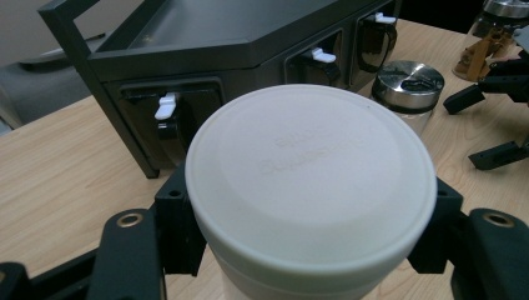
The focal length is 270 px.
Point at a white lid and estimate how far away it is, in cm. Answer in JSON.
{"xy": [311, 174], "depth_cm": 6.8}
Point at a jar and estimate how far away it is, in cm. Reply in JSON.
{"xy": [489, 46], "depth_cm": 39.2}
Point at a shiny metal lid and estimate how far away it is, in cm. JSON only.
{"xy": [408, 84], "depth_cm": 26.7}
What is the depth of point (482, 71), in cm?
40.5
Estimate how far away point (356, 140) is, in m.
0.076
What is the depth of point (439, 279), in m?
0.218
